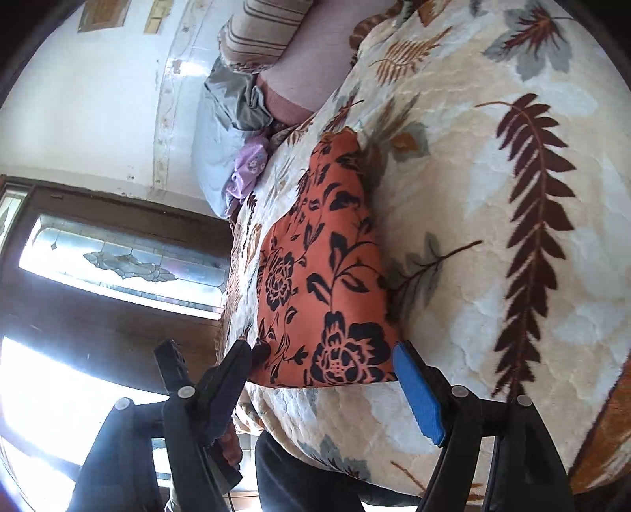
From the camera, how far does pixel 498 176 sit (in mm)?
127

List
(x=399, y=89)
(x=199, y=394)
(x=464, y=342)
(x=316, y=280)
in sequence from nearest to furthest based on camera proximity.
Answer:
(x=199, y=394), (x=464, y=342), (x=316, y=280), (x=399, y=89)

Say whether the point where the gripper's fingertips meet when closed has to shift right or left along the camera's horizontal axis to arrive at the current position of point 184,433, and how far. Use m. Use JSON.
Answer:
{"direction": "left", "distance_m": 0.042}

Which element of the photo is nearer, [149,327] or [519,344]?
[519,344]

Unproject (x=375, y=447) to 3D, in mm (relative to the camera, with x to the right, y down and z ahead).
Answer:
(48, 146, 166)

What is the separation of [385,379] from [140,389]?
3.854 feet

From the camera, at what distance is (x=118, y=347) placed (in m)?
0.783

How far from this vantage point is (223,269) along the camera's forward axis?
1.278 metres

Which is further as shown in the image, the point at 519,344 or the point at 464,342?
the point at 464,342

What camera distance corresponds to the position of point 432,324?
154 mm

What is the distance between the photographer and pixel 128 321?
0.860 m

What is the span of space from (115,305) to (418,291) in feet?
4.117

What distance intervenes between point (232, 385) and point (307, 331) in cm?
13.0

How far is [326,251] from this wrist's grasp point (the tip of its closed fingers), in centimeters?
8.7

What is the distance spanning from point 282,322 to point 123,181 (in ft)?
4.895

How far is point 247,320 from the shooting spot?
0.550 m

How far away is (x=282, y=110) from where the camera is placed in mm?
554

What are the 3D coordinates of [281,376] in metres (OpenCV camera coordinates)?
(-0.041, 0.106, 0.242)

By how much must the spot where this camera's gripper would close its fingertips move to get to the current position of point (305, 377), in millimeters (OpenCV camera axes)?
(-14, 53, 75)

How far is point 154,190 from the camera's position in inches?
44.35

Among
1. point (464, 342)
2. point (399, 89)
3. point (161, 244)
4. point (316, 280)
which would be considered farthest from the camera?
point (161, 244)

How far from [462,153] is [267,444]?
0.480 metres

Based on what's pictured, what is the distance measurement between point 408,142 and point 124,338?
1.240 meters

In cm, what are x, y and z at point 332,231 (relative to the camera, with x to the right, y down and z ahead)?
(1.0, -3.7, 19.3)

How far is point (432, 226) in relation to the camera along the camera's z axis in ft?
0.576

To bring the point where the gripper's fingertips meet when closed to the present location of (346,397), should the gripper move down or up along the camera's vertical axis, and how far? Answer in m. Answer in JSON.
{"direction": "down", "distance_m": 0.078}
